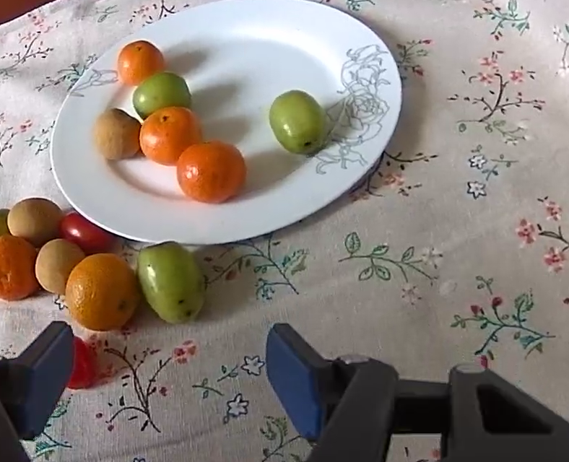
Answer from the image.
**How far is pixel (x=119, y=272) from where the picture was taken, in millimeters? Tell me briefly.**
Somewhere near 225 mm.

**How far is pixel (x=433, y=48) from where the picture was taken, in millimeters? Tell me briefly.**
Somewhere near 314 mm.

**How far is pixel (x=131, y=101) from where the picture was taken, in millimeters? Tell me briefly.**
Somewhere near 318 mm.

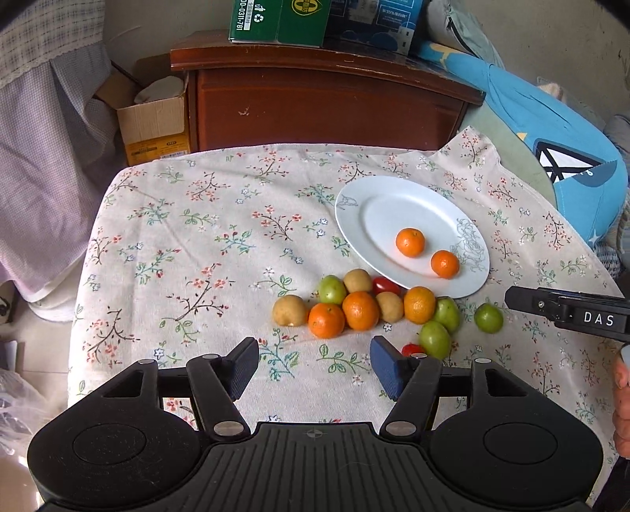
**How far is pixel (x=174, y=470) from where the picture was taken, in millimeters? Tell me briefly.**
Somewhere near 43 mm.

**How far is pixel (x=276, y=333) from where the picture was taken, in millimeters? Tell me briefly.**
Somewhere near 235 mm.

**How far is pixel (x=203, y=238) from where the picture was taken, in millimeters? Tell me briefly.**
Somewhere near 287 mm.

